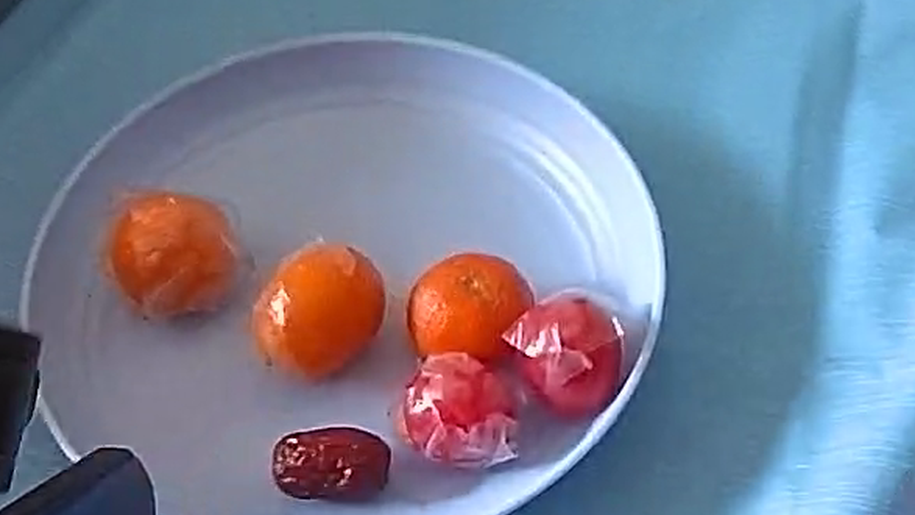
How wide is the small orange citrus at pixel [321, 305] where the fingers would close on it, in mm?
I'd put it at 41 mm.

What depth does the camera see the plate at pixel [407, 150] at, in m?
0.392 m.

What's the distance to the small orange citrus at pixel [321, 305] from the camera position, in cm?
Around 32.3 cm.

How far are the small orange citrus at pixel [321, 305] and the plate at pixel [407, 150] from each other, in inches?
Close to 3.3 in.

